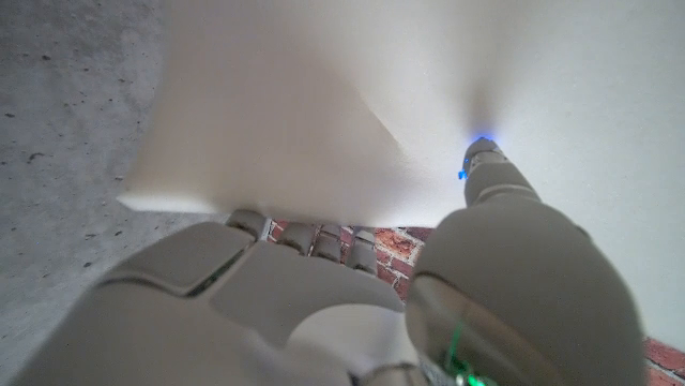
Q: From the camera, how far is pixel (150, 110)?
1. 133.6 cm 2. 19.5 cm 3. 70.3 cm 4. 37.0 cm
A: 4
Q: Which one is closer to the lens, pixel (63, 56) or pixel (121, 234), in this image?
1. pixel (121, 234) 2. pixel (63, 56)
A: 2
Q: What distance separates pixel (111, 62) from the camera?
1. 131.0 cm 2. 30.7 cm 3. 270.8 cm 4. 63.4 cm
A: 2
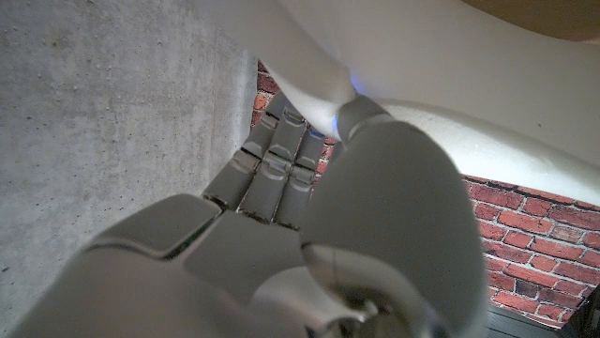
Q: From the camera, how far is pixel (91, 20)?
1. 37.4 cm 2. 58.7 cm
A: 1
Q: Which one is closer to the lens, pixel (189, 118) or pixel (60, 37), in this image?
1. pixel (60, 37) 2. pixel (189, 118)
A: 1
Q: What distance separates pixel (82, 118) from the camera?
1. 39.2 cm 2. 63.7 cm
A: 1
